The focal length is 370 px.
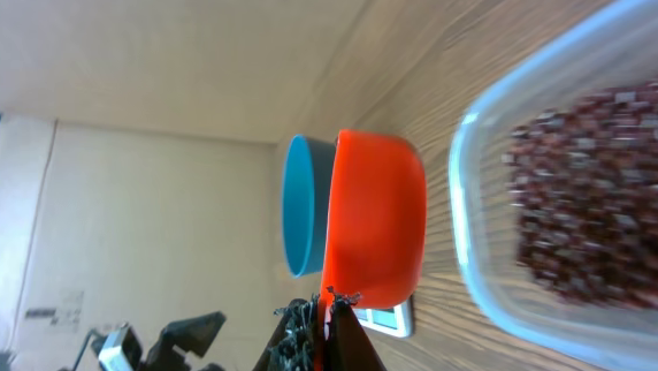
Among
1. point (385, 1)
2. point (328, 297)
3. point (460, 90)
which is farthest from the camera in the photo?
point (385, 1)

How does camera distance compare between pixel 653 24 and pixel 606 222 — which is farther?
pixel 606 222

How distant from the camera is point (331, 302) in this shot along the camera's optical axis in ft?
0.29

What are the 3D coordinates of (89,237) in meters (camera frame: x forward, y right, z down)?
(1.077, -0.696, 0.152)

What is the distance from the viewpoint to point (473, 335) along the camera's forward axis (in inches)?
11.40

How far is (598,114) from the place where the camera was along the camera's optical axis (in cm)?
15.9

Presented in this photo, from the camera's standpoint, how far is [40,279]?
3.412 feet

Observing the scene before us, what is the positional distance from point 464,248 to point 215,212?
3.528ft

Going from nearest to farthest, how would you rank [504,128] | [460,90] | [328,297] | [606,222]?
[328,297] < [606,222] < [504,128] < [460,90]

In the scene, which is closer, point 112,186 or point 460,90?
point 460,90

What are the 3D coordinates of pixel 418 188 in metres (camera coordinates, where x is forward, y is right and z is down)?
(0.122, 0.029, 0.001)

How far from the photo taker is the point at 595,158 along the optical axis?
0.517 ft

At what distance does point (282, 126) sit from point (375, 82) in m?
0.58

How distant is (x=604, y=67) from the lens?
0.464 ft

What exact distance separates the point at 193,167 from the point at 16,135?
487 mm

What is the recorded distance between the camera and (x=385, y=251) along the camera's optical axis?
114 mm

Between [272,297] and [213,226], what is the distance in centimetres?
28.9

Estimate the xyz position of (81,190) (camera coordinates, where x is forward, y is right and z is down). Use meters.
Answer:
(1.082, -0.723, 0.015)

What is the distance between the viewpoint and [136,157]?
112.6 centimetres

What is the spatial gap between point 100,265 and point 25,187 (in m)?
0.30

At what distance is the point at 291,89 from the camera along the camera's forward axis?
808 millimetres

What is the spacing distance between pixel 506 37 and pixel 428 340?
0.27 m
